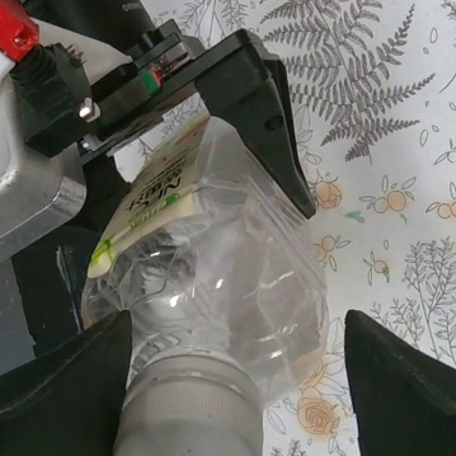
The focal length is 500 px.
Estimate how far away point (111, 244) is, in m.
0.19
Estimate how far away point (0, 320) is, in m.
0.45
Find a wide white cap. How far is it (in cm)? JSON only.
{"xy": [187, 450], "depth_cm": 12.5}
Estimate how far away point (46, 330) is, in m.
0.43
